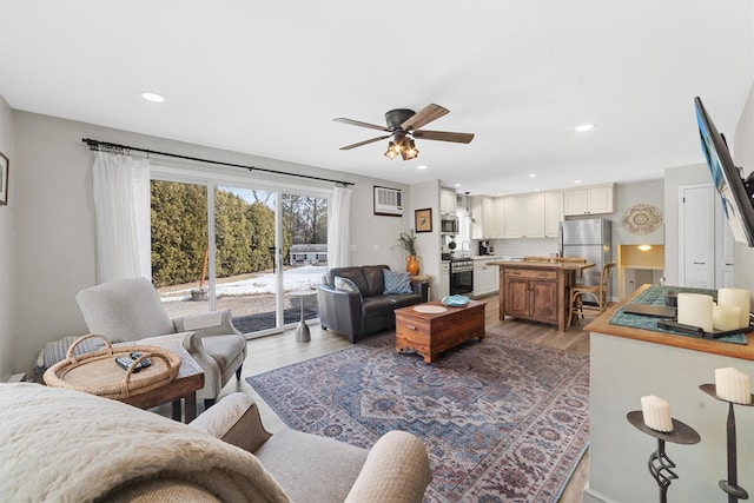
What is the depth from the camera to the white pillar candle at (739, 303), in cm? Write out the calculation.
Edges: (740, 288), (740, 327)
Real size across the line of sight ≈ 17.6 cm
Apparent size = 327 − 288 = 39 px
Focal length ≈ 310 px
Depth = focal length × real size / apparent size = 310 × 17.6 / 39 = 139.9 cm
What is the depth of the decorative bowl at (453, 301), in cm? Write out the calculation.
Edges: (440, 301), (470, 300)
Real size across the line of sight ≈ 34.0 cm
Apparent size = √((470 − 440)² + (301 − 300)²) = 30 px
Depth = focal length × real size / apparent size = 310 × 34.0 / 30 = 351.3 cm
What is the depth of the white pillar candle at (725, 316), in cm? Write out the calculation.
Edges: (712, 316), (741, 316)
Real size across the line of sight ≈ 11.9 cm
Apparent size = 741 − 712 = 29 px
Depth = focal length × real size / apparent size = 310 × 11.9 / 29 = 127.2 cm
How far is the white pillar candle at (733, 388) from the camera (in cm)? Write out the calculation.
Edges: (733, 367), (733, 403)
Real size across the line of sight ≈ 10.4 cm
Apparent size = 403 − 367 = 36 px
Depth = focal length × real size / apparent size = 310 × 10.4 / 36 = 89.6 cm
